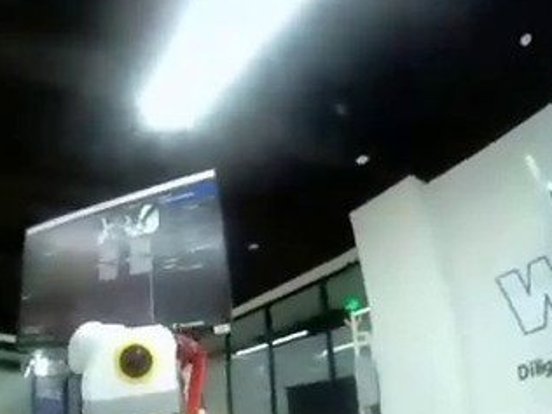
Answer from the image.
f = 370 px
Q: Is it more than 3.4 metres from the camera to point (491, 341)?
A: no
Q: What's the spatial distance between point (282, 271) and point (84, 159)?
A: around 2.58 metres
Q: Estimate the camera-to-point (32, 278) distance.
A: around 0.81 metres
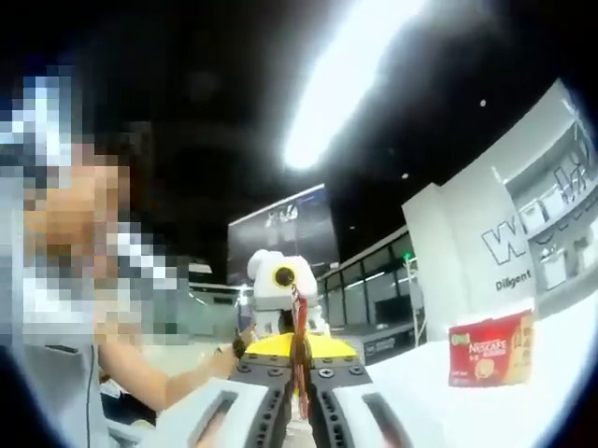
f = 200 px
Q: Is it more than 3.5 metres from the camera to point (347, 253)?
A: yes
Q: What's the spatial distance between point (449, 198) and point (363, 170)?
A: around 1.37 metres
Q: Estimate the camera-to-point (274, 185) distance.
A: around 2.46 metres
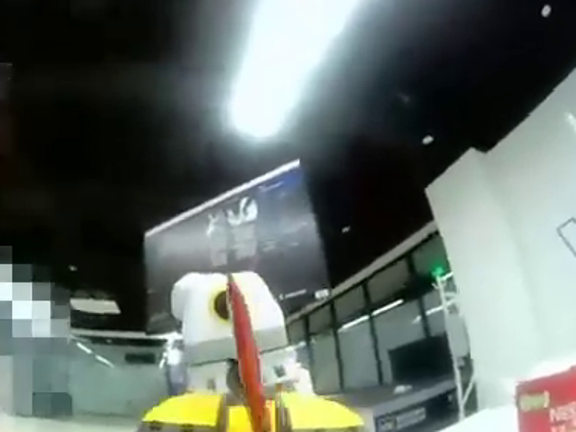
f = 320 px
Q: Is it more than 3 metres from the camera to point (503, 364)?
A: no
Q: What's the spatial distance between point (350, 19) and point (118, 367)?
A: around 4.97 metres
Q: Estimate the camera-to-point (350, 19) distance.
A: around 1.62 metres
